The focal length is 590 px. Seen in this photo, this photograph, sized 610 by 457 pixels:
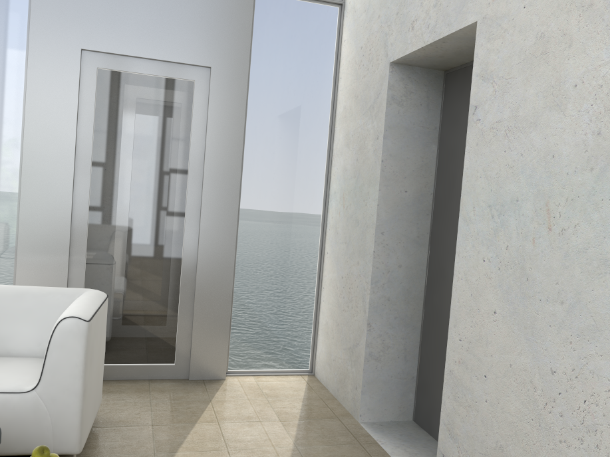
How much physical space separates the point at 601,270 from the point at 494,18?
1161mm

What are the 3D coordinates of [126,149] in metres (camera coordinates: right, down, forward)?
(-1.15, -0.51, 3.81)

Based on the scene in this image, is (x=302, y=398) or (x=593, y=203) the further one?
(x=302, y=398)

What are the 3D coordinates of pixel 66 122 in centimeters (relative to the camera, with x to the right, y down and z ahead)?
(-148, -66, 367)

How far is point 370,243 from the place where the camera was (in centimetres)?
347

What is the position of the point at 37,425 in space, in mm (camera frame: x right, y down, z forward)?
(-1150, 849, 2548)

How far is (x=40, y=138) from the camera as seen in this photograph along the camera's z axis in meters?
3.64

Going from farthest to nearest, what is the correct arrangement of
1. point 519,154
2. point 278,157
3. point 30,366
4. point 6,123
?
1. point 278,157
2. point 6,123
3. point 30,366
4. point 519,154

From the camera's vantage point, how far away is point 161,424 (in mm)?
3214

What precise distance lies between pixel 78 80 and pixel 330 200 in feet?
5.99

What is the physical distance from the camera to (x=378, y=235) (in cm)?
342

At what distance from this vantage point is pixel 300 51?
13.6 feet

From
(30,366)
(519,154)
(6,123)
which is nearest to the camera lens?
(519,154)

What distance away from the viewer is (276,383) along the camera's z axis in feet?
13.3

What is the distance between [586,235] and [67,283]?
10.1 feet

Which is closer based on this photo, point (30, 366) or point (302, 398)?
point (30, 366)

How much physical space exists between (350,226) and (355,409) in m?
1.13

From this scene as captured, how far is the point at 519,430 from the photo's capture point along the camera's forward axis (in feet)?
6.79

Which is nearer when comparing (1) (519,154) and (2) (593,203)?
(2) (593,203)

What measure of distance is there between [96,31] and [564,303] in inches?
124

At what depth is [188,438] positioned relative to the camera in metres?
3.06

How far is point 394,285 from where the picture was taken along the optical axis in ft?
11.4

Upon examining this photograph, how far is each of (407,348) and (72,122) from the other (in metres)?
2.48
